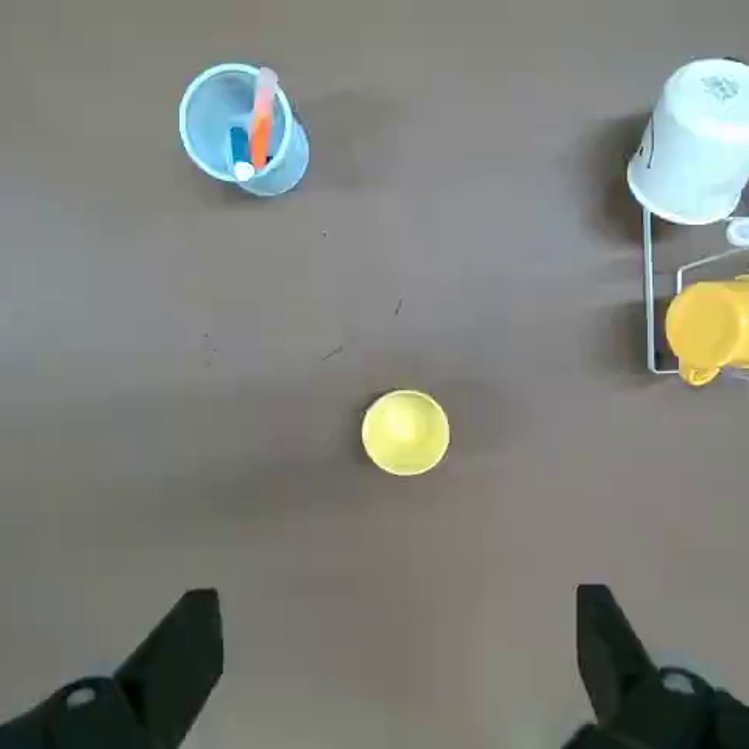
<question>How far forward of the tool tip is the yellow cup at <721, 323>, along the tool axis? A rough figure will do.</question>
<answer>30 cm.</answer>
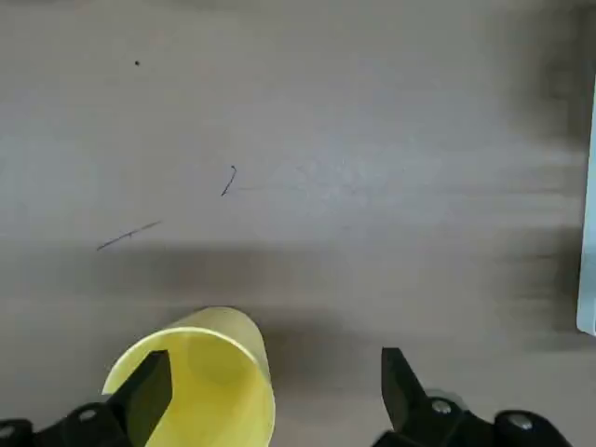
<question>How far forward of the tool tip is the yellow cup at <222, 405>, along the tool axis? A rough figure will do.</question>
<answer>5 cm.</answer>
